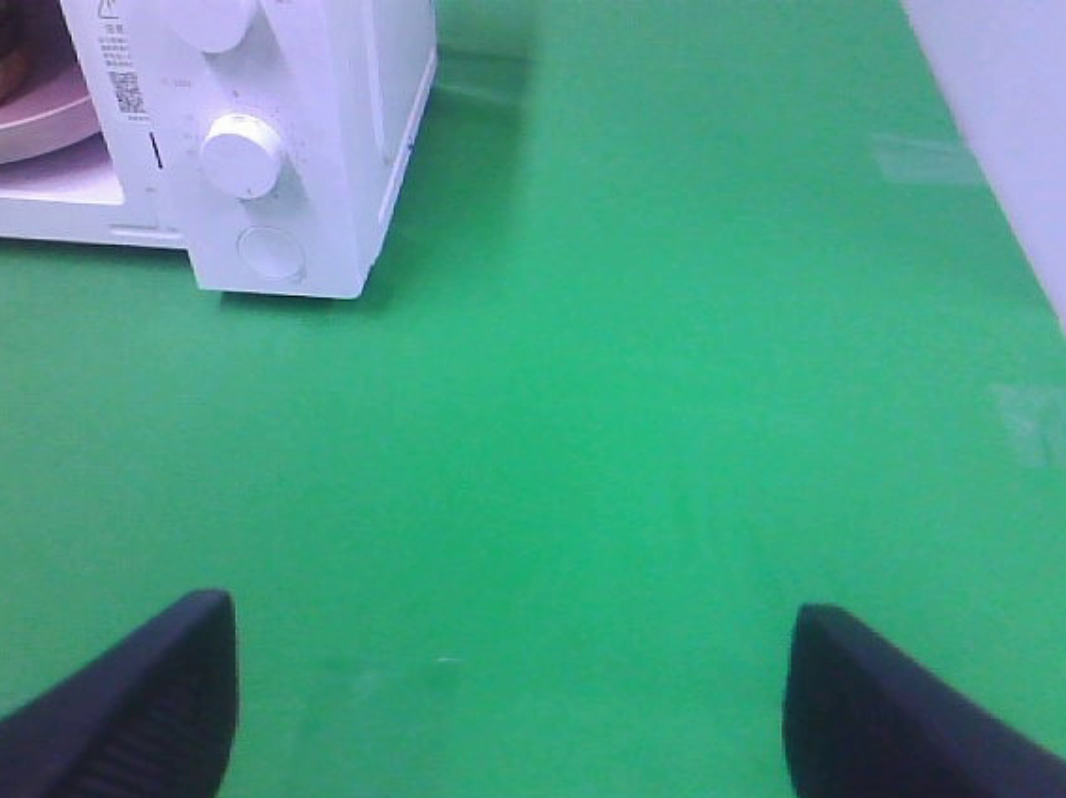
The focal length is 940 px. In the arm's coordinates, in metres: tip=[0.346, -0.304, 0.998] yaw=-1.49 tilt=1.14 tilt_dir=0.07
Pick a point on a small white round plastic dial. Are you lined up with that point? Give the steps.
Small white round plastic dial: at (243, 155)
Spot straight below the gripper: below the image
Gap right in the image: about -0.119 m
Gap up in the image: about 0.333 m
Image right, in the arm's axes = (cos(yaw), sin(yaw)) = (cos(-1.49), sin(-1.49)) = (0.081, -0.997)
Image up, in the arm's axes = (-sin(yaw), cos(yaw)) = (0.997, 0.081)
Move = gap right * image right + gap up * image up = -0.119 * (0.081, -0.997) + 0.333 * (0.997, 0.081) = (0.322, 0.146) m
Goal = tip + move = (0.346, -0.304) + (0.322, 0.146) = (0.668, -0.158) m
Distance to move = sqrt(0.322^2 + 0.146^2) = 0.354 m
Lined up (within 0.02 m)? 0.354 >= 0.02, so no
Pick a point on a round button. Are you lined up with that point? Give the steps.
Round button: at (268, 249)
Spot straight below the gripper: below the image
Gap right in the image: about -0.118 m
Gap up in the image: about 0.346 m
Image right, in the arm's axes = (cos(yaw), sin(yaw)) = (cos(-1.49), sin(-1.49)) = (0.081, -0.997)
Image up, in the arm's axes = (-sin(yaw), cos(yaw)) = (0.997, 0.081)
Move = gap right * image right + gap up * image up = -0.118 * (0.081, -0.997) + 0.346 * (0.997, 0.081) = (0.335, 0.146) m
Goal = tip + move = (0.346, -0.304) + (0.335, 0.146) = (0.681, -0.158) m
Distance to move = sqrt(0.335^2 + 0.146^2) = 0.365 m
Lined up (within 0.02 m)? 0.365 >= 0.02, so no
